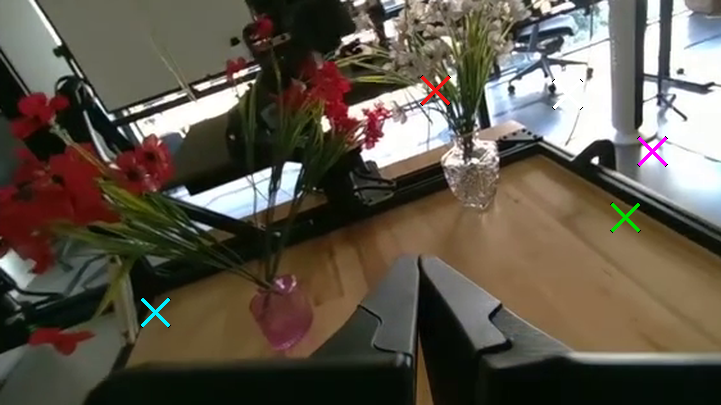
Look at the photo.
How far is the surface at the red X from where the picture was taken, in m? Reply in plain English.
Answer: I'd estimate 0.56 metres.
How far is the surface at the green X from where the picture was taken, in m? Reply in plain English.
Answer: Somewhere near 0.53 metres.
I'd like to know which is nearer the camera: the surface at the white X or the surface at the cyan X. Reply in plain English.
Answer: Pretty sure it's the surface at the cyan X.
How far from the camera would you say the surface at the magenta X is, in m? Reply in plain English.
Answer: 2.14 metres or so.
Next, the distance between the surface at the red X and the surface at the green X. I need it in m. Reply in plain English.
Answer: approx 0.30 metres
